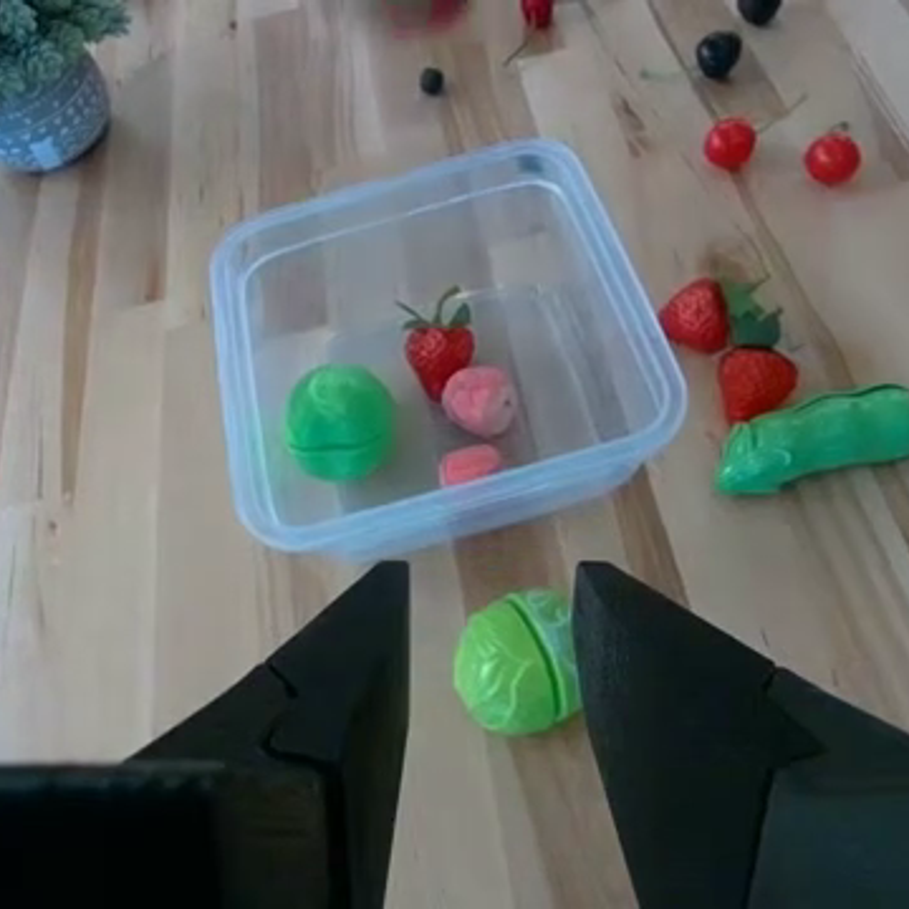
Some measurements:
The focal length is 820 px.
nearer of the pea pod and the tupperware	The pea pod
depth of the green ball	34.8 centimetres
